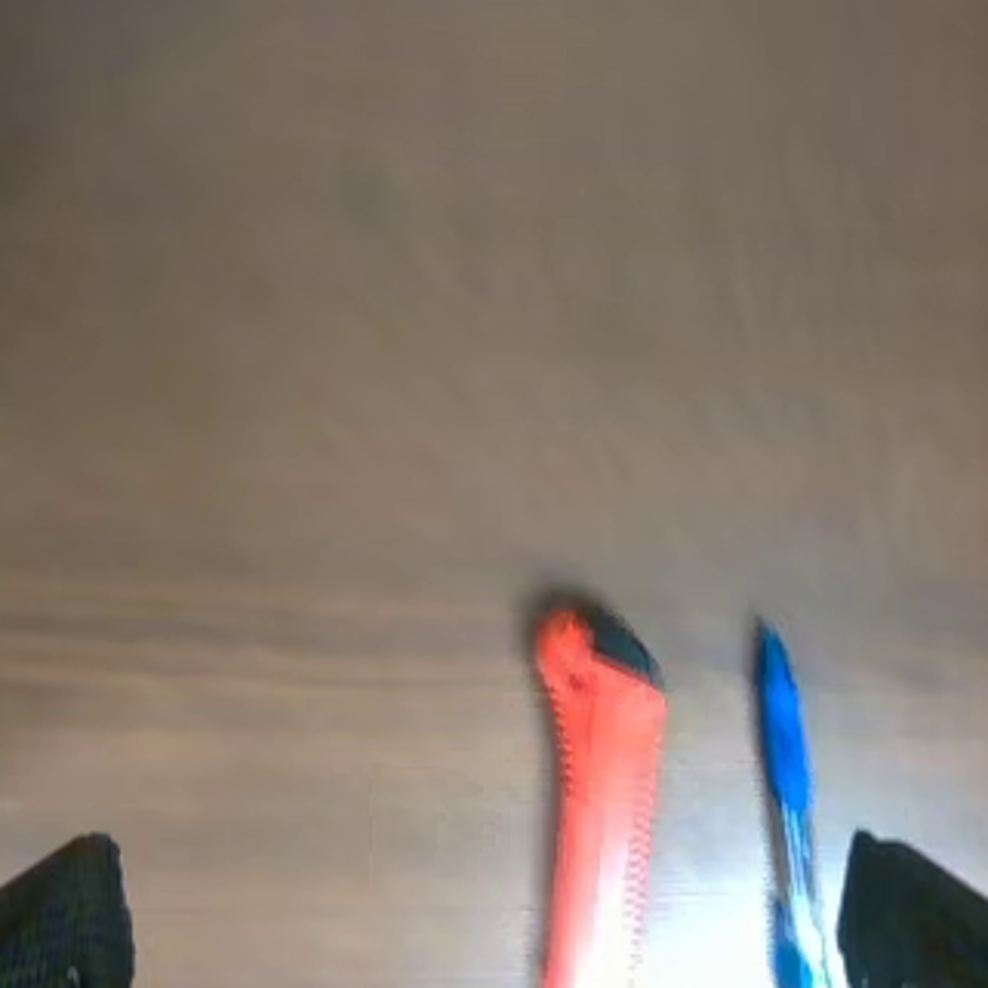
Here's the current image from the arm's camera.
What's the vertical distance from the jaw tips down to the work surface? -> 22.6 cm
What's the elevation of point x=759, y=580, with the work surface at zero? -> 0.0 cm
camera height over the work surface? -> 32.1 cm
